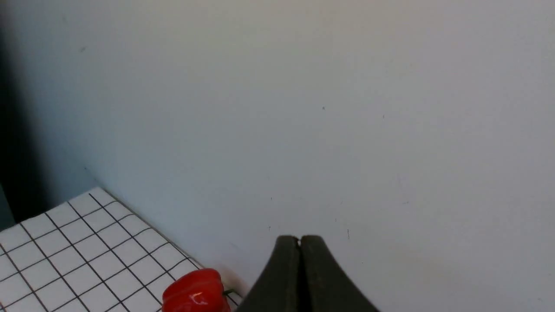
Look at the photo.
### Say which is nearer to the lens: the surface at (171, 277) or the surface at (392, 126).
the surface at (392, 126)

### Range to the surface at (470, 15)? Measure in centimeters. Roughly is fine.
24 cm

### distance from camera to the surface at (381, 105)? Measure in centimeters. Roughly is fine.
31 cm

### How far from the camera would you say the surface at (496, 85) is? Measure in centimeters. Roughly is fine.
25 cm

